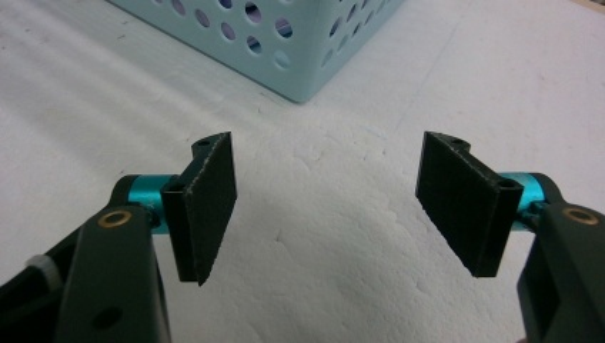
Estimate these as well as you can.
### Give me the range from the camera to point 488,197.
7.4 cm

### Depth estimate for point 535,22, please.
23.7 cm

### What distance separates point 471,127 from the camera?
16.1 cm

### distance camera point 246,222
11.6 cm

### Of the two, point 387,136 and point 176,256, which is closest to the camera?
point 176,256

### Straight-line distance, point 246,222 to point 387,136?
7.9 cm

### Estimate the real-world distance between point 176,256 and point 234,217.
4.5 cm

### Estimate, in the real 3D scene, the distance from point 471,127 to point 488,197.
10.1 cm

